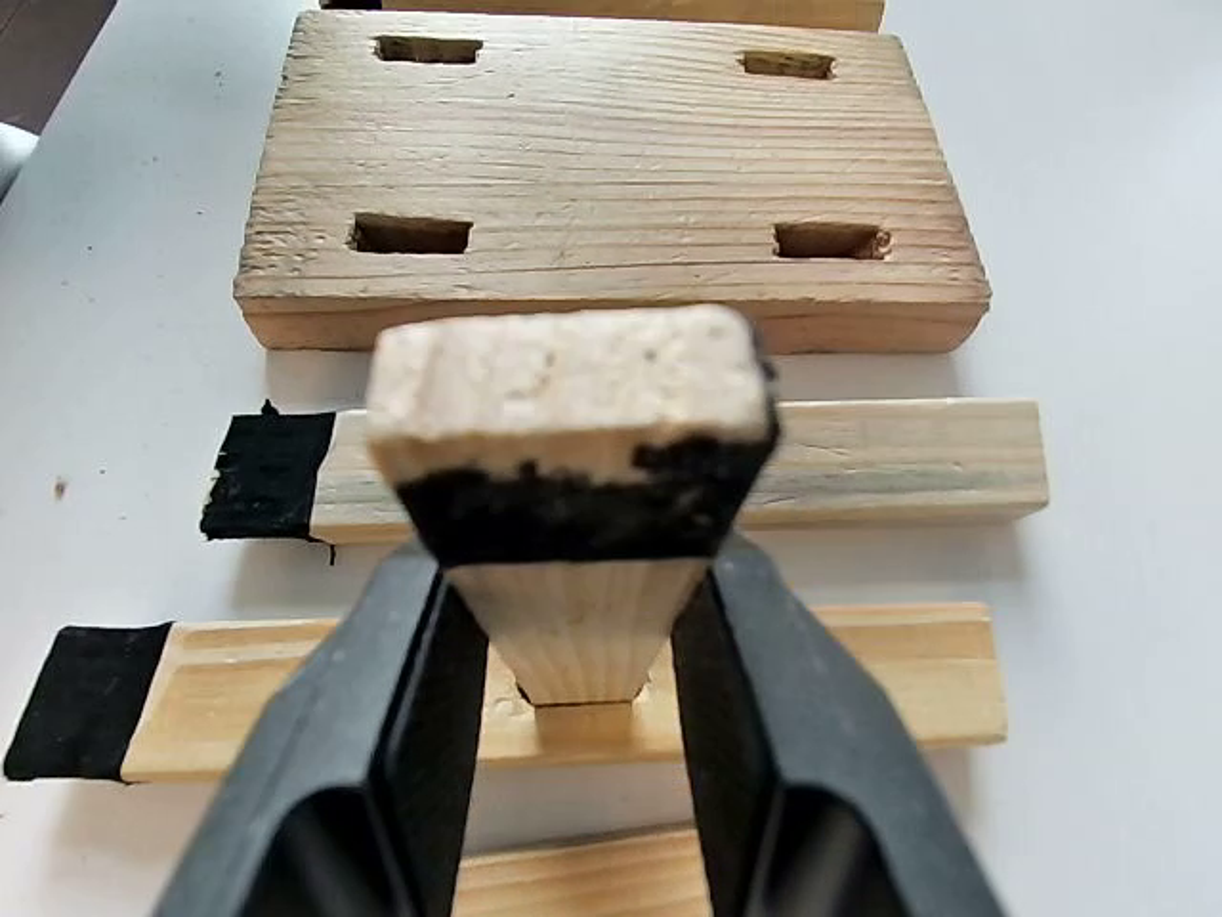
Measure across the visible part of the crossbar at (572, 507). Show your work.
Actual span ≈ 3.3 cm
Endpoints: (408, 517), (746, 498)
Apparent span = √((746 − 408)² + (517 − 498)²) = 339 px
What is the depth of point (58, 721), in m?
0.12
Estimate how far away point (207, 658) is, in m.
0.13
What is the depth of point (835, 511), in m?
0.15
